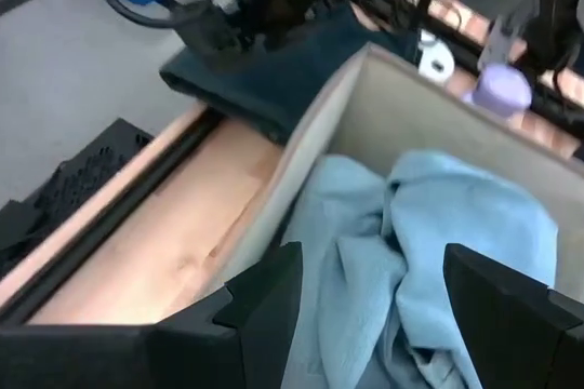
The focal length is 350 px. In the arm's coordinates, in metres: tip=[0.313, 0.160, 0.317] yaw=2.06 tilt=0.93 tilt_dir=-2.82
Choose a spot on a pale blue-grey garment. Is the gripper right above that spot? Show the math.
Pale blue-grey garment: pixel (453, 204)
Spot straight below the gripper: (308, 347)
Gap right in the picture: about 0.079 m
Gap up in the picture: about 0.074 m
Picture right, in the arm's axes = (cos(yaw), sin(yaw)) = (cos(2.06), sin(2.06)) = (-0.470, 0.883)
Picture up, in the arm's axes = (-sin(yaw), cos(yaw)) = (-0.883, -0.470)
Move = gap right * picture right + gap up * picture up = 0.079 * (-0.470, 0.883) + 0.074 * (-0.883, -0.470) = (-0.102, 0.035) m
Goal = tip + move = (0.313, 0.160) + (-0.102, 0.035) = (0.211, 0.195) m
Distance to move = sqrt((-0.102)^2 + 0.035^2) = 0.108 m
Lined up (within 0.02 m)? 0.108 >= 0.02, so no
